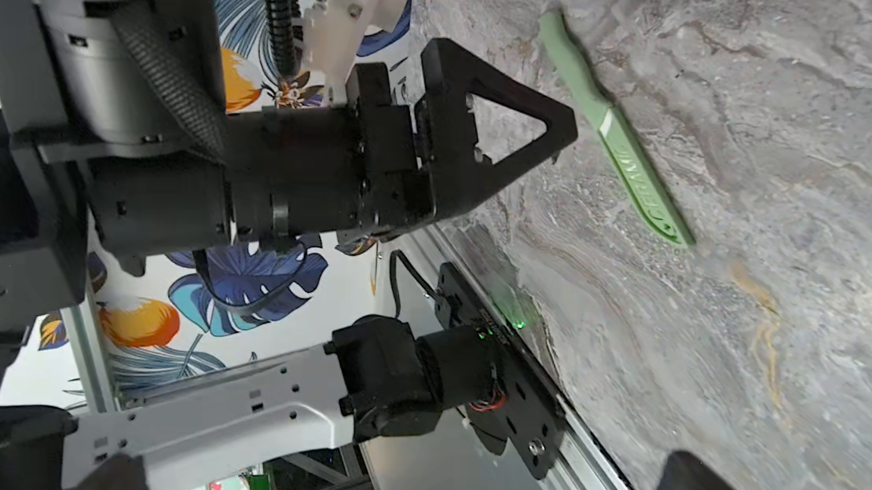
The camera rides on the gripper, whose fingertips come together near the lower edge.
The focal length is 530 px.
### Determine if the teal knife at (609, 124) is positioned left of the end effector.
No

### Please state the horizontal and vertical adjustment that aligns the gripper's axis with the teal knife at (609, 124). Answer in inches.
right: 4.8; down: 1.0

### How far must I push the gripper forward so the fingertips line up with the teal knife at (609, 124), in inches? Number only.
9.5

